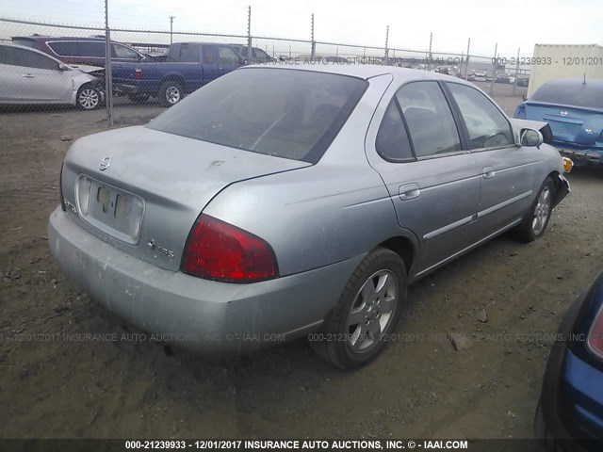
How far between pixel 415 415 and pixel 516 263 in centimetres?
243

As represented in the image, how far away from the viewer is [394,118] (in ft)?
9.32

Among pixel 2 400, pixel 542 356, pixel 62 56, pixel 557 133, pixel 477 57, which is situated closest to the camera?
pixel 2 400

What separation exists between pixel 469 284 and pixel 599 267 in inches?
54.5

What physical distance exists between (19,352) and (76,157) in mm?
1140

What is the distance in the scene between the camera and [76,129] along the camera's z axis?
8906mm

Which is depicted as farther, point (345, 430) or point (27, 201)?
point (27, 201)

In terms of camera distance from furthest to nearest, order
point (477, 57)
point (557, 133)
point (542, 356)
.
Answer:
1. point (477, 57)
2. point (557, 133)
3. point (542, 356)

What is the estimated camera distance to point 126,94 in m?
12.0

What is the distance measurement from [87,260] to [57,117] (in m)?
9.21

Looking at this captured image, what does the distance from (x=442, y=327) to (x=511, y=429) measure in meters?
0.94

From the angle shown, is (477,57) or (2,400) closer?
(2,400)

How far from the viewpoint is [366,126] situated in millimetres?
2627

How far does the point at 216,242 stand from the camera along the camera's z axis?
2000 millimetres

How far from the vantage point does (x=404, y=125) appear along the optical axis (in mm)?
2908

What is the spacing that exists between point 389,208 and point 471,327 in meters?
1.26

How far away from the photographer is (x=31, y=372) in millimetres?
2562

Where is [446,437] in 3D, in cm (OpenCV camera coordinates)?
(70, 103, 233)

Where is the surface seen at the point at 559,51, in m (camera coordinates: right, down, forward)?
(10.11, -6.85, 18.88)

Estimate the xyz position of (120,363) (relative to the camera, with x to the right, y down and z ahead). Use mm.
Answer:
(-1008, 762, 2676)

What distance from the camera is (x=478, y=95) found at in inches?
151

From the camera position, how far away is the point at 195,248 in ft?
6.68

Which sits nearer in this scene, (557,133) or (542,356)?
(542,356)
